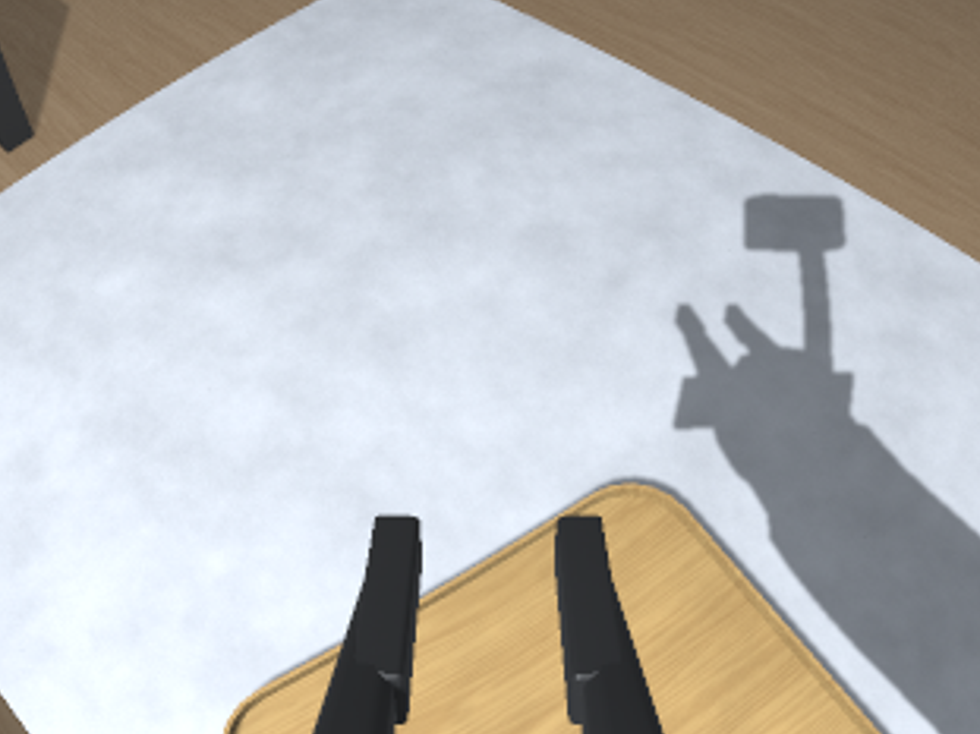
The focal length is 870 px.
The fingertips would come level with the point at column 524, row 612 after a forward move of 23.9 centimeters.
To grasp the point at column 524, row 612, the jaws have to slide right.
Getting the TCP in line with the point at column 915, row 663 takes 24.5 centimeters right and 28.1 centimeters down.
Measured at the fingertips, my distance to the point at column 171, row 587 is 39.2 centimeters.
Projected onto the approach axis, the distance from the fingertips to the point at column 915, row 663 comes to 20.3 centimeters.
